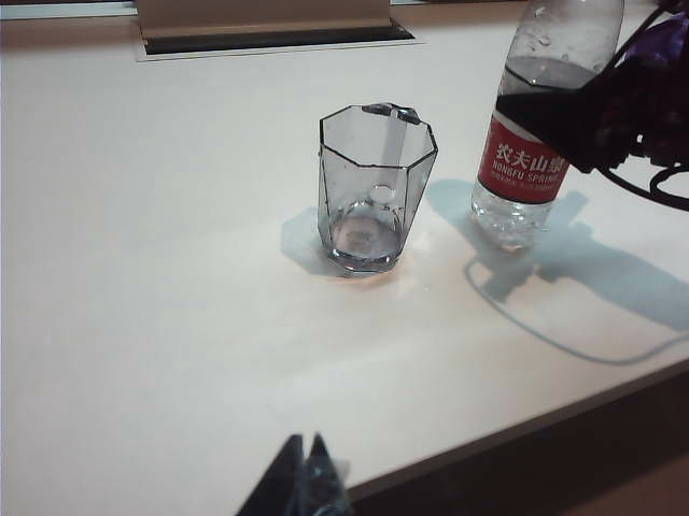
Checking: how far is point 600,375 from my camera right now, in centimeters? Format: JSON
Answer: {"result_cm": 32.8}
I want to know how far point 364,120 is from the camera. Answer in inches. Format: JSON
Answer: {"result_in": 13.9}
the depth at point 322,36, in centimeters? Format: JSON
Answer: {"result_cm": 70.0}
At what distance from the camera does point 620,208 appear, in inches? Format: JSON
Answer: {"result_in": 18.4}
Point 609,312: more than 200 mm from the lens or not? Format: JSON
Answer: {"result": true}
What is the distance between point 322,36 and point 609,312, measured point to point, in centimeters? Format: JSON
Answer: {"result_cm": 54.3}
